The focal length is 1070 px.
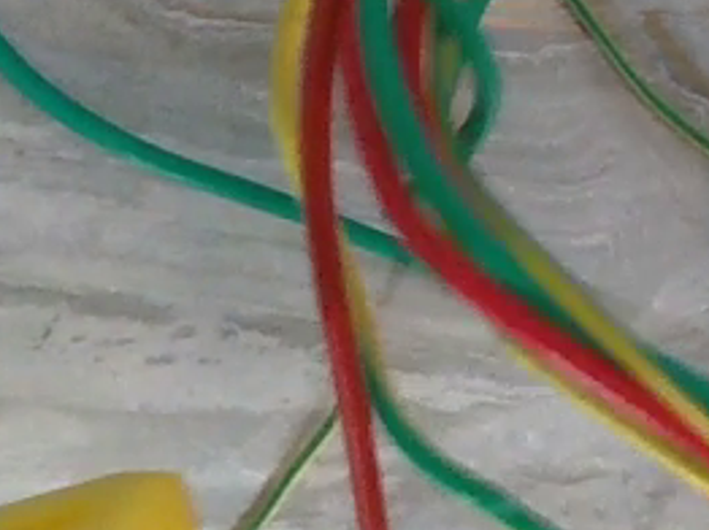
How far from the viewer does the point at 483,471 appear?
0.486 ft

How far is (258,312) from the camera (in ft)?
0.452

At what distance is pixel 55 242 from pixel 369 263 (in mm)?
37

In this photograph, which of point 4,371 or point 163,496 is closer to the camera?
point 163,496

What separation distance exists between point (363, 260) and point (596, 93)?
0.129ft

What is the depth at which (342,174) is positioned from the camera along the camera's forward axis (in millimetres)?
137

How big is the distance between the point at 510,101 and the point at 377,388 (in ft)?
0.136

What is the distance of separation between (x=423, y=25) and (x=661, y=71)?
64mm

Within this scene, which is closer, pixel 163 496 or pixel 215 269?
pixel 163 496

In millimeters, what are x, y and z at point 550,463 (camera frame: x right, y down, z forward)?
(28, 28, 151)

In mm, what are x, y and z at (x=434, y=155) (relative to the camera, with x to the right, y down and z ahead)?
(7, -9, 91)

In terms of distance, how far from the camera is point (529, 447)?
149 millimetres

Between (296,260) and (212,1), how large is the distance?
3.4cm

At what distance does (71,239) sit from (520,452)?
65mm

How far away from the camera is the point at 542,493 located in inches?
5.94

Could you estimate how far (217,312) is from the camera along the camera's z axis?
0.449 ft

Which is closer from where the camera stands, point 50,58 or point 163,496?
point 163,496

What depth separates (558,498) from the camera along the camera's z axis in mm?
152

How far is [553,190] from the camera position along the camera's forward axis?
144 millimetres

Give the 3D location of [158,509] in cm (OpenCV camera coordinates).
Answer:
(-1.5, 2.0, 9.3)

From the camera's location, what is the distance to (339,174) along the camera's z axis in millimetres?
137
